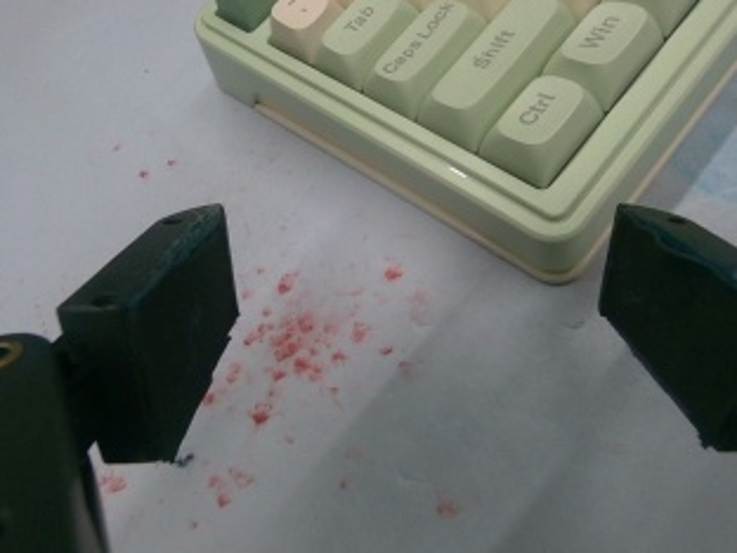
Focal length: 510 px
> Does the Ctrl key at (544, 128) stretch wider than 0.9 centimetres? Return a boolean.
true
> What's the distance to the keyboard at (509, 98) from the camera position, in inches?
4.6 inches
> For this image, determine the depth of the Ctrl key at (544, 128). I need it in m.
0.106 metres
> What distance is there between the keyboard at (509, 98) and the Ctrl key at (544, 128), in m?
0.015 metres
